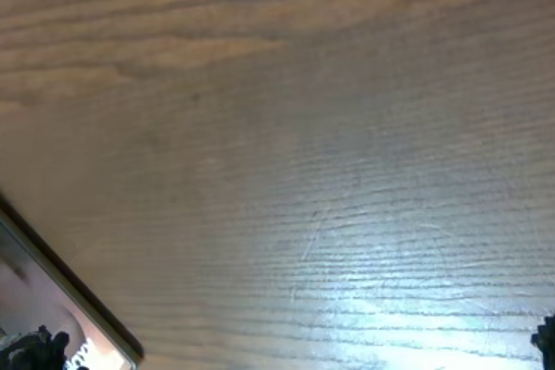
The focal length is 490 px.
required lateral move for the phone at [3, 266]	left
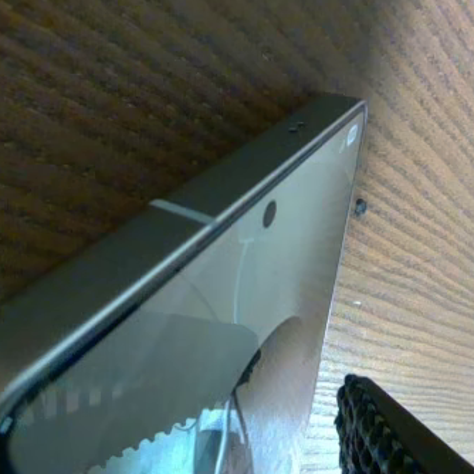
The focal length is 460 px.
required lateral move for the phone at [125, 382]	left
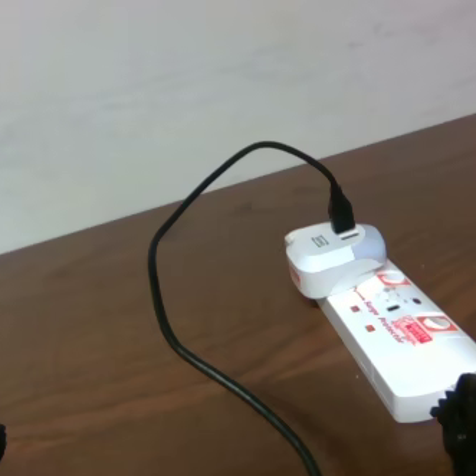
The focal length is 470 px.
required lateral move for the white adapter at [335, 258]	right
